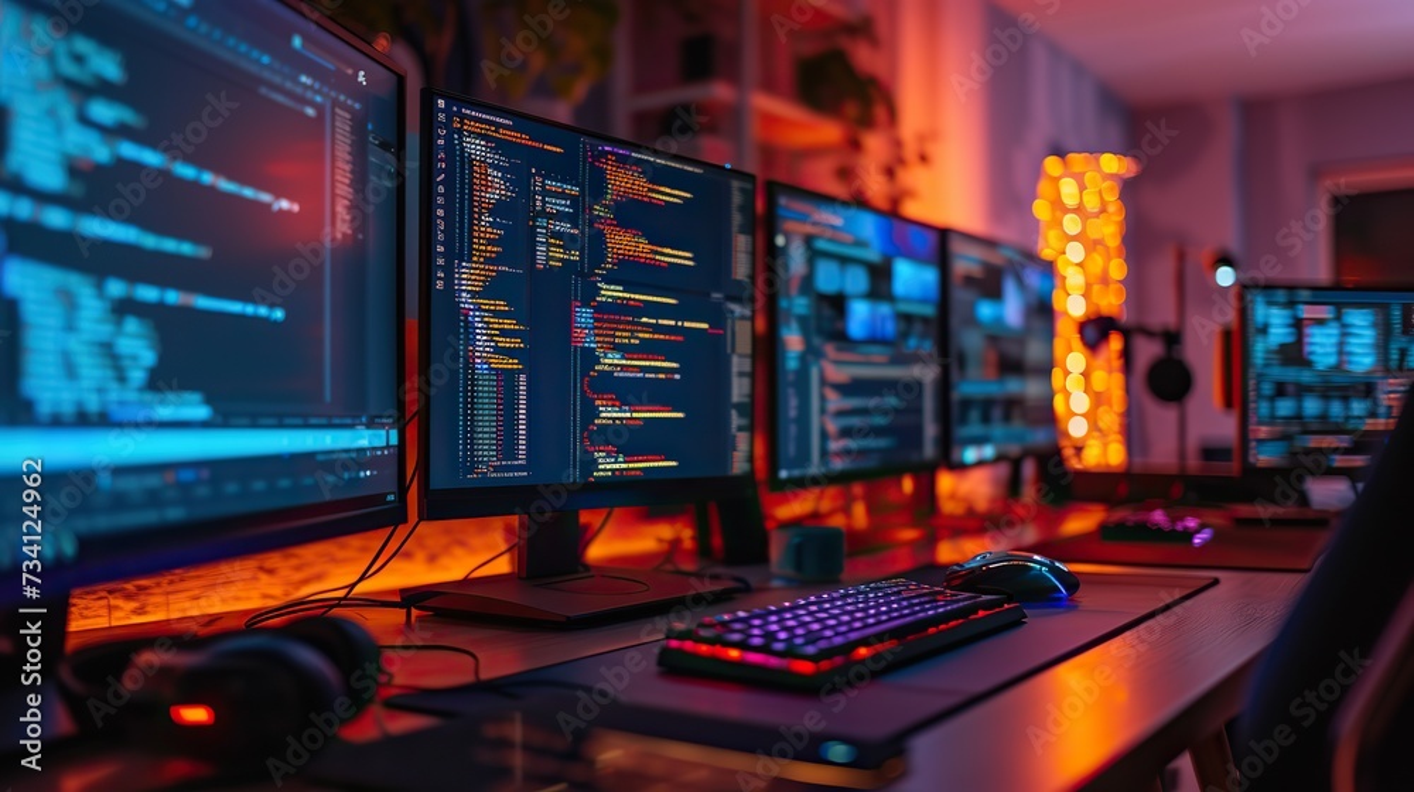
**Question:** distance from camera to the black headphones?
a: 5.8 feet
b: 17.8 feet
c: 10.1 feet
d: 3.3 feet
**Answer:** d

**Question:** The mechanical keyboard located at [833, 632] vs the surface at [406, 453]: is the first one farther from the camera?
a: Yes
b: No
**Answer:** b

**Question:** How far is it from the monitor stand located at [564, 583] over to the desk mat located at [856, 699]?
a: 0.9 feet
b: 1.6 feet
c: 3.0 feet
**Answer:** b

**Question:** checking depth order, the monitor stand located at [564, 583] or the desk mat located at [856, 699] nearer the camera?
a: the desk mat
b: the monitor stand
**Answer:** a

**Question:** please estimate depth for the computer monitor located at [577, 341]
a: 7.9 feet
b: 5.0 feet
c: 3.2 feet
d: 12.4 feet
**Answer:** b

**Question:** Find the depth of the surface at [334, 95].
a: 8.0 feet
b: 4.3 feet
c: 14.9 feet
**Answer:** b

**Question:** What is the direct line distance between the mechanical keyboard located at [833, 632] and the black headphones located at [226, 690]?
a: 1.1 feet
b: 0.5 feet
c: 0.8 feet
d: 1.5 feet
**Answer:** d

**Question:** If I'm looking through this camera, how far away is the surface at [202, 184]?
a: 5.3 feet
b: 3.7 feet
**Answer:** b

